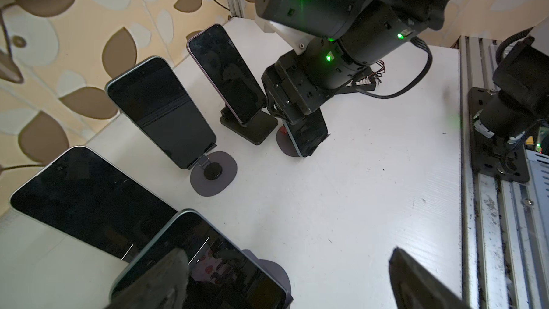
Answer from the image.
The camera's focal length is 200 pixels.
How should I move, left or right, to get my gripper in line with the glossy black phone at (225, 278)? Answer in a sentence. I'd say left.
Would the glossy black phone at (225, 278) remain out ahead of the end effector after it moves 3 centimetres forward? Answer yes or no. yes
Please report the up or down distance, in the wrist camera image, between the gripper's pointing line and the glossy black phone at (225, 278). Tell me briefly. Around 9.0 centimetres down, I think.
